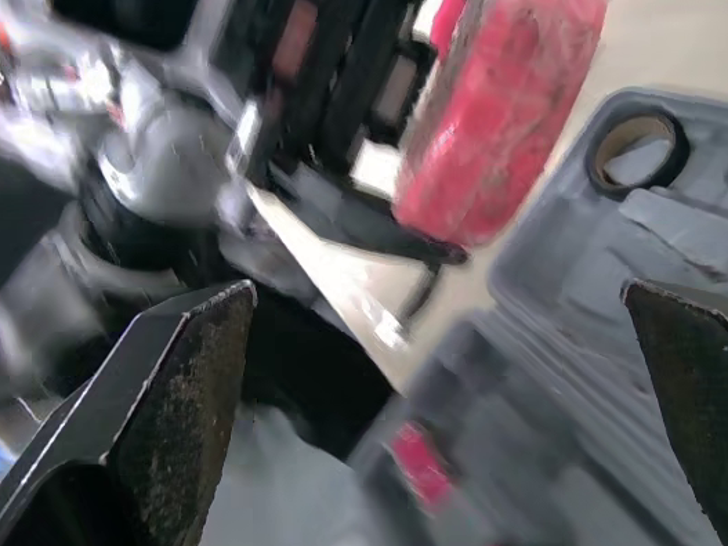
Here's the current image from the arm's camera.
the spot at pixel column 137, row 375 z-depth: 6.4 cm
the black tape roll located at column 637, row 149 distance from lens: 23.7 cm
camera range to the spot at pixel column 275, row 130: 16.4 cm
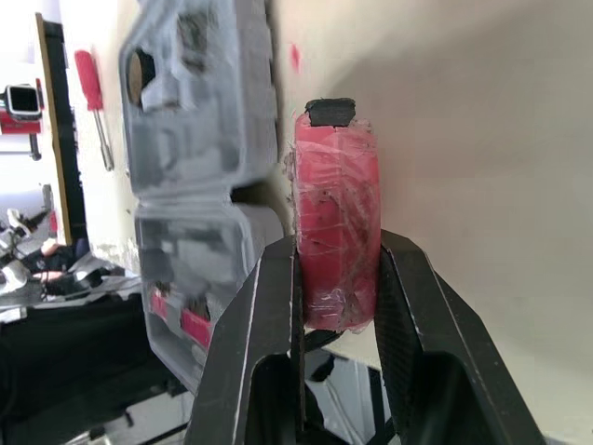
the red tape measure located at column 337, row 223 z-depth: 7.4 cm
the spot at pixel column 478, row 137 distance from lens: 9.2 cm
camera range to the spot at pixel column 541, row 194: 8.3 cm
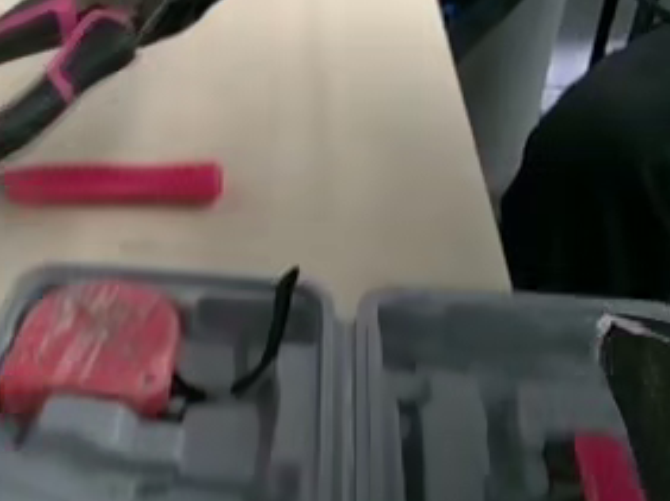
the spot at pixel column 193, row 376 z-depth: 31.5 cm
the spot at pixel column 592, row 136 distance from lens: 87.5 cm
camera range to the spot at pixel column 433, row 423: 29.9 cm
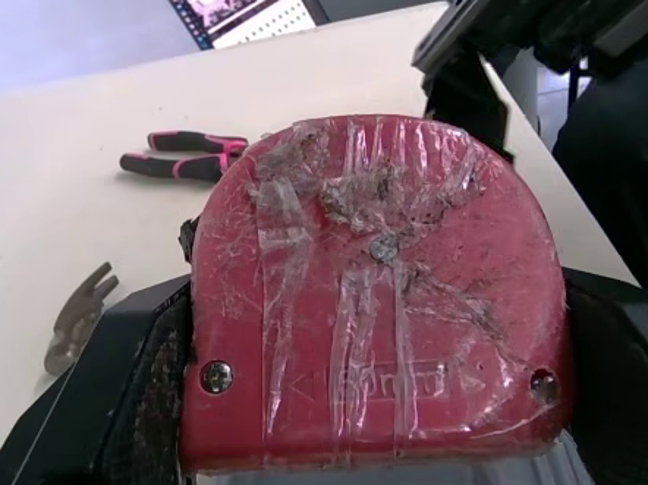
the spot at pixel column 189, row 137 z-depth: 43.5 cm
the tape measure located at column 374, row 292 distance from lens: 8.7 cm
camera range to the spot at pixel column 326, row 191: 9.6 cm
